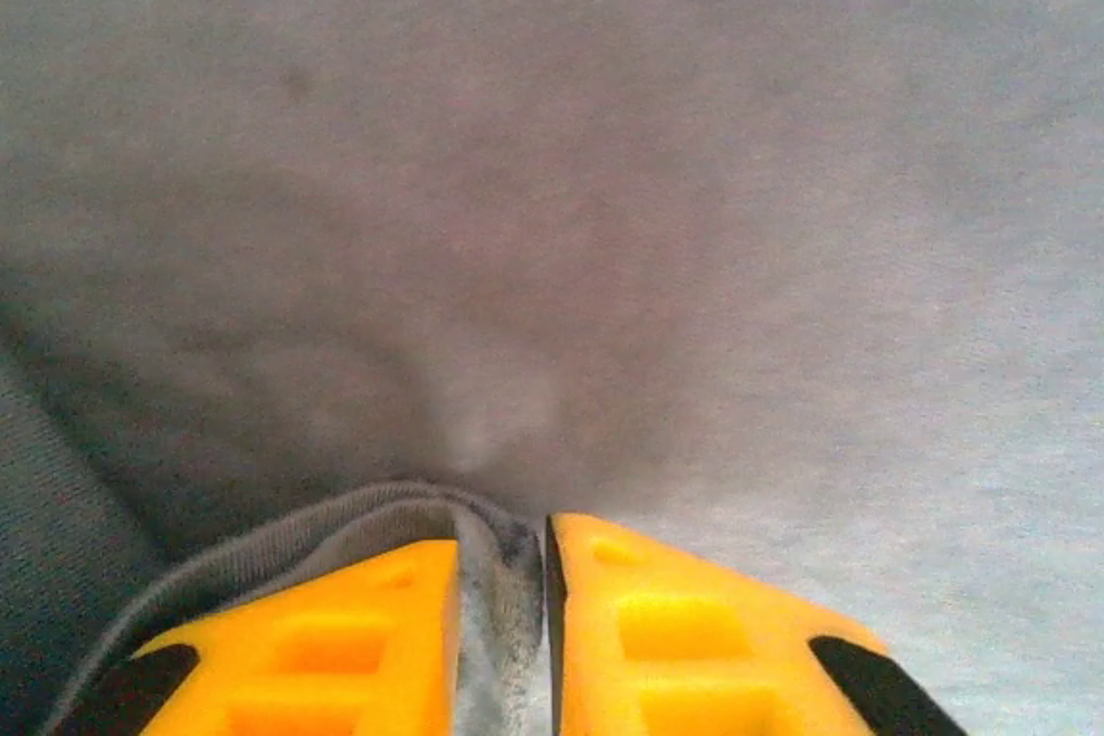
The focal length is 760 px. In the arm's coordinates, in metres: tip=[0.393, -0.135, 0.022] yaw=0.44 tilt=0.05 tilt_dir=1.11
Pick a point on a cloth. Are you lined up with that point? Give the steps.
Cloth: at (499, 585)
Going straight down, the gripper lands at: (502, 556)
Gap right in the picture: about -0.001 m
Gap up in the picture: about -0.003 m
Picture right, in the arm's axes = (cos(yaw), sin(yaw)) = (cos(0.44), sin(0.44)) = (0.905, 0.426)
Picture up, in the arm's axes = (-sin(yaw), cos(yaw)) = (-0.426, 0.905)
Move = gap right * picture right + gap up * picture up = -0.001 * (0.905, 0.426) + (-0.003) * (-0.426, 0.905) = (0.000, -0.003) m
New position = tip + move = (0.393, -0.135) + (0.000, -0.003) = (0.393, -0.138) m
Length of the move = sqrt(0.000^2 + (-0.003)^2) = 0.003 m
Lined up (within 0.02 m)? 0.003 < 0.02, so yes
